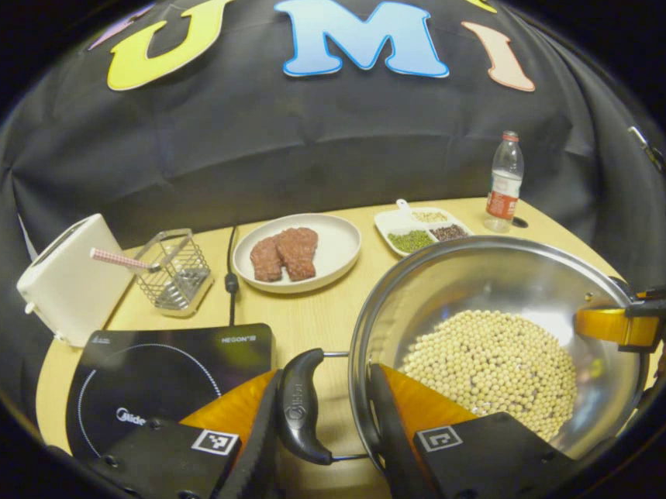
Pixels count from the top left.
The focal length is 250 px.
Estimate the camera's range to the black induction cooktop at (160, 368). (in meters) approx. 0.180 meters
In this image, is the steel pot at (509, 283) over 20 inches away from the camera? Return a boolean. false
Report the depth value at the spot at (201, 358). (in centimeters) approx. 19.4 centimeters
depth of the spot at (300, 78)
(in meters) approx. 0.387 meters
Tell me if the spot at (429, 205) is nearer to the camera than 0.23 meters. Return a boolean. false
